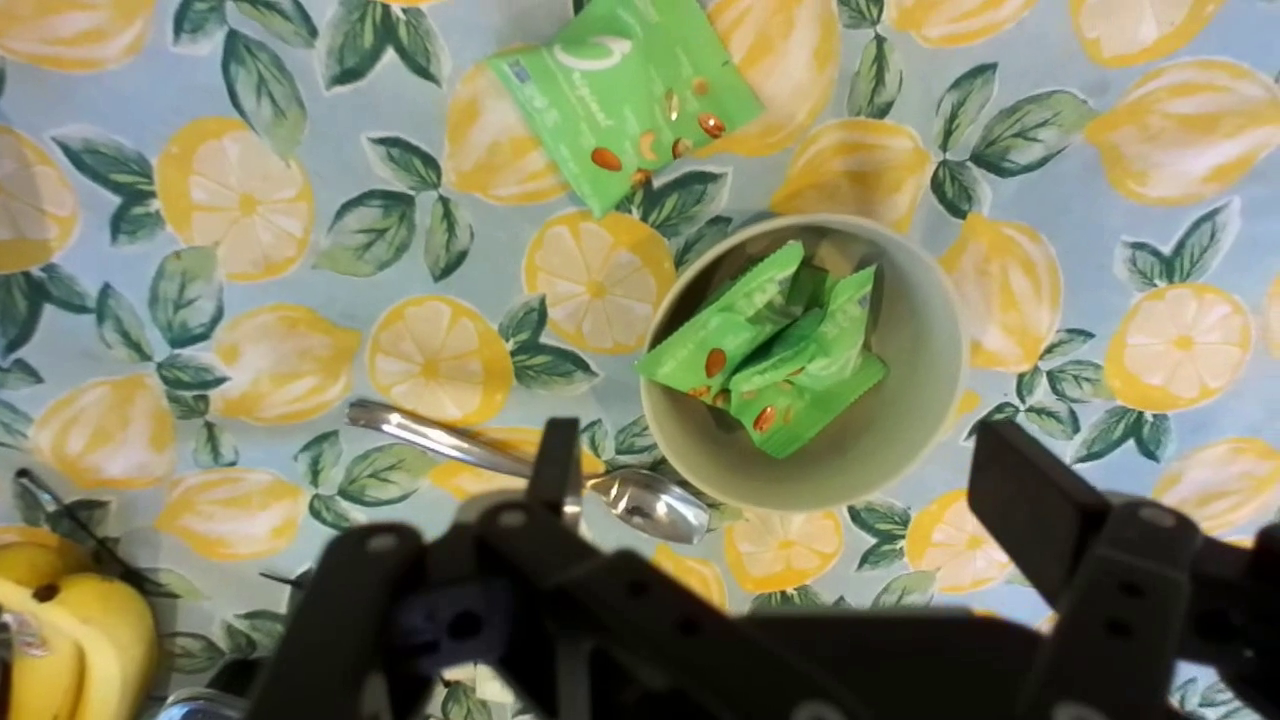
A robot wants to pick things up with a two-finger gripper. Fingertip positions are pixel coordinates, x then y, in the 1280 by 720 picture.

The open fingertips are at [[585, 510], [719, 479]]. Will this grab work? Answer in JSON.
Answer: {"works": false, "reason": "blocked"}

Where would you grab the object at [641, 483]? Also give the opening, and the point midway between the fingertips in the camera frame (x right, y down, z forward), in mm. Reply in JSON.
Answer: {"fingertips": [[614, 442], [685, 553]], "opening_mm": 85, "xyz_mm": [5, 79, 418]}

